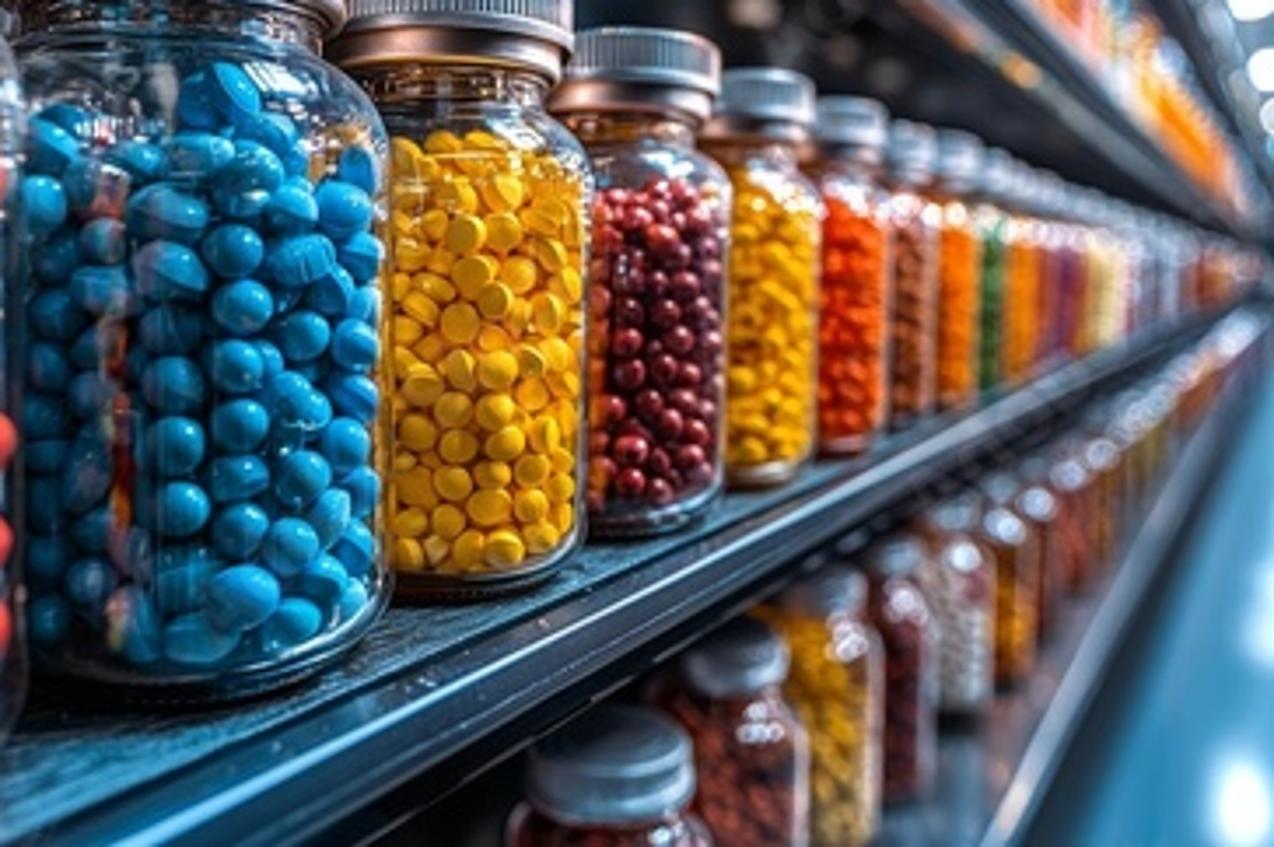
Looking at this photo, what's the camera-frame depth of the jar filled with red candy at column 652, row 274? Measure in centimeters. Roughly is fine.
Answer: 45 cm, roughly.
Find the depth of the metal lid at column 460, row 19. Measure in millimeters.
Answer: Roughly 362 mm from the viewpoint.
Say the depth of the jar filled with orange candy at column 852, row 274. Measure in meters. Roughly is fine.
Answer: Maybe 0.61 m.
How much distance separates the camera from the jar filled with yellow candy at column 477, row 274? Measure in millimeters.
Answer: It's roughly 363 mm from the lens.
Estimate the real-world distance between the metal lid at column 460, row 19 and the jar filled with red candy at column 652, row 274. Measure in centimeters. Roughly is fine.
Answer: Close to 12 cm.
